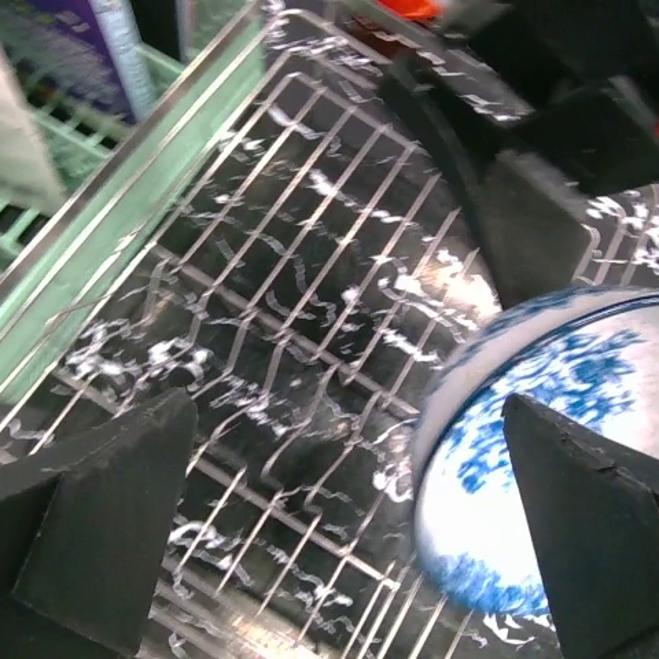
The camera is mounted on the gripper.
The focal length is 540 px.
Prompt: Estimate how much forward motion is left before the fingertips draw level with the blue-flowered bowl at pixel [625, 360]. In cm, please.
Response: 1.6

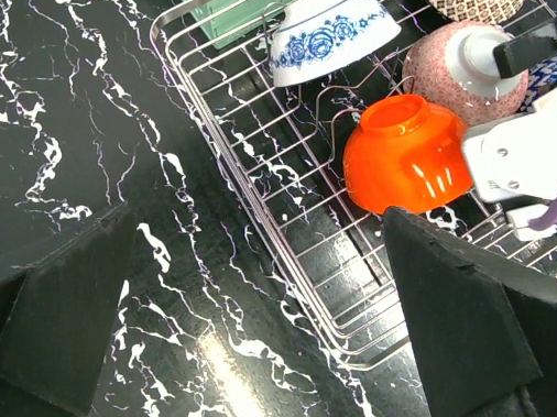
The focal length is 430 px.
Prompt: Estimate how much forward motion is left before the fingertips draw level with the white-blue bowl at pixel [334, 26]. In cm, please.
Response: 20.9

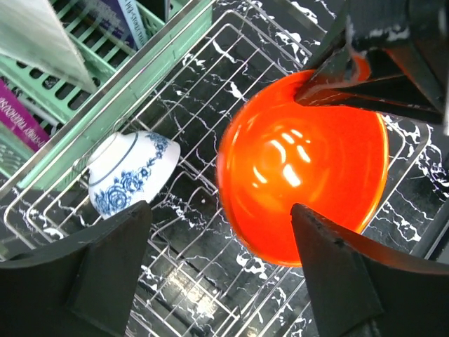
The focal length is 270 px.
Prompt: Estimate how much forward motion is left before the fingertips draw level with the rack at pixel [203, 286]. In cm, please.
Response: 4.1

